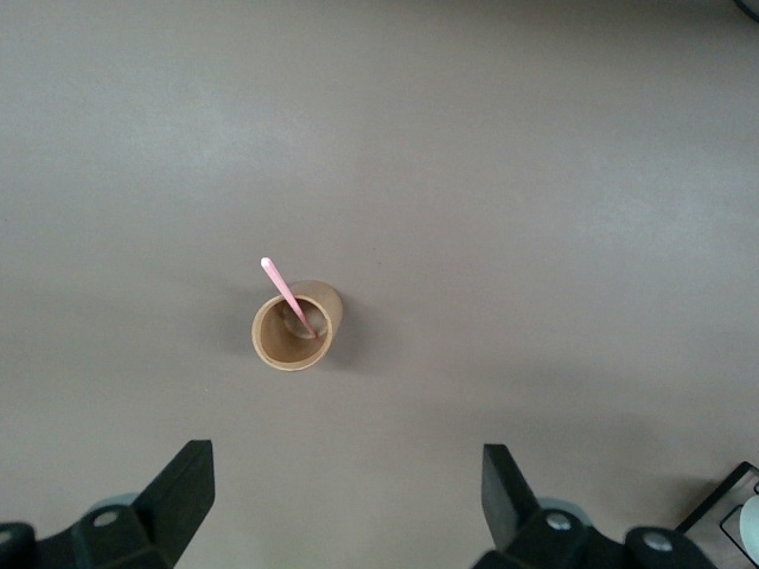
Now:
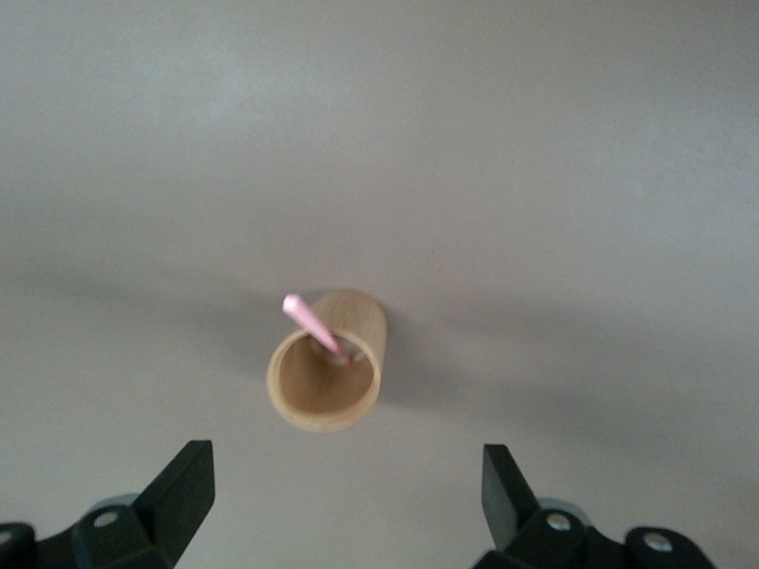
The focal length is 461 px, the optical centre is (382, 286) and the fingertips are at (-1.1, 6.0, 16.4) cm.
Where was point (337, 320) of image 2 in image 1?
[300, 291]
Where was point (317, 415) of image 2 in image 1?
[289, 362]
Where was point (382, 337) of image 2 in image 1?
[337, 309]
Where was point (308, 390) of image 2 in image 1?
[283, 350]
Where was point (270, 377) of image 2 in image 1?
[254, 335]
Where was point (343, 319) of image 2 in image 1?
[305, 291]
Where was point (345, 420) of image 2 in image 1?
[309, 361]
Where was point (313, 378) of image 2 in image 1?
[286, 345]
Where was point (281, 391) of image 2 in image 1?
[262, 346]
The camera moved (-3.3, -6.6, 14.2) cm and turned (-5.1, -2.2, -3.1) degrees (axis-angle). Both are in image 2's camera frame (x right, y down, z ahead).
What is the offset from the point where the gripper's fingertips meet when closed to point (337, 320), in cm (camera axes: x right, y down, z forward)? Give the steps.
In image 1: (300, 291)
Lens distortion: small
Without the rotation = (300, 291) rotated by (5.1, 2.2, 3.1) degrees = (319, 246)
Disparity in y = 246 - 320 = -74 px
Pixels from centre = 246 - 286 = -40 px
Depth = (focal length · move down - pixels from centre · move ahead) / disparity = (461 · (-6.6) - (-40) · 14.2) / (-74) = (-3042.6 - (-568)) / (-74) = -2474.6 / (-74) = 33.4 cm
Right of the camera = (x - centre x) · depth / focal length = (337 - 382) · 33.4 / 461 = -3.3 cm
Down from the camera = (y - centre y) · depth / focal length = (320 - 286) · 33.4 / 461 = 2.5 cm
From the fingertips = (right, down, depth) - fingertips = (-3.3, 2.5, 33.4) - (-1.1, 6.0, 16.4) = (-2.2, -3.5, 17.0) cm
Between the fingers? no
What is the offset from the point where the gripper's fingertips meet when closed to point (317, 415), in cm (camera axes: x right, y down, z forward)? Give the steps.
In image 1: (289, 362)
Lens distortion: small
Without the rotation = (289, 362) rotated by (5.1, 2.2, 3.1) degrees = (305, 315)
Disparity in y = 315 - 415 = -100 px
Pixels from centre = 315 - 286 = 29 px
Depth = (focal length · move down - pixels from centre · move ahead) / disparity = (461 · (-6.6) - 29 · 14.2) / (-100) = (-3042.6 - 411.8) / (-100) = -3454.4 / (-100) = 34.5 cm
Right of the camera = (x - centre x) · depth / focal length = (317 - 382) · 34.5 / 461 = -4.9 cm
Down from the camera = (y - centre y) · depth / focal length = (415 - 286) · 34.5 / 461 = 9.7 cm
From the fingertips = (right, down, depth) - fingertips = (-4.9, 9.7, 34.5) - (-1.1, 6.0, 16.4) = (-3.8, 3.7, 18.1) cm
Between the fingers? no
